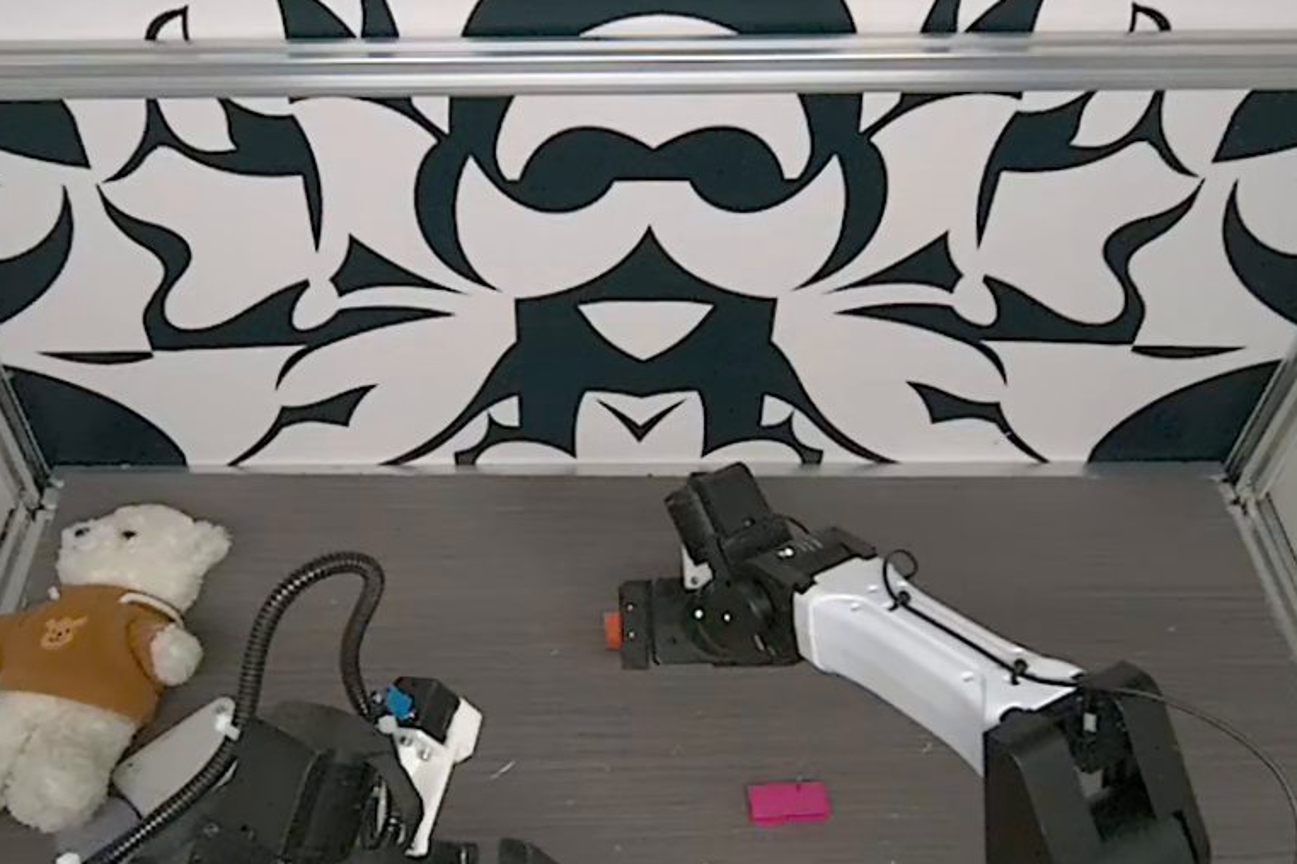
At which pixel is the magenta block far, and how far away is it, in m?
(769, 801), 1.000 m
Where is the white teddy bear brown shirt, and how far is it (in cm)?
(74, 672), 99.6 cm
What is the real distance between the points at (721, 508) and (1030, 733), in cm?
29.2
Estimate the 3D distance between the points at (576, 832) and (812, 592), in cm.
33.6
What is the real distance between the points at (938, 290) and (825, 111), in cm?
21.1
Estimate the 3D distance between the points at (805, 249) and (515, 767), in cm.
49.9
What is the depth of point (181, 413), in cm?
121.7
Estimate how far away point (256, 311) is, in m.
1.136
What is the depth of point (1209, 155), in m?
1.033
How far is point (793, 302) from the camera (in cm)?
113.6
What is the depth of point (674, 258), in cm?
110.3
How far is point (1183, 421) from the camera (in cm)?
124.2
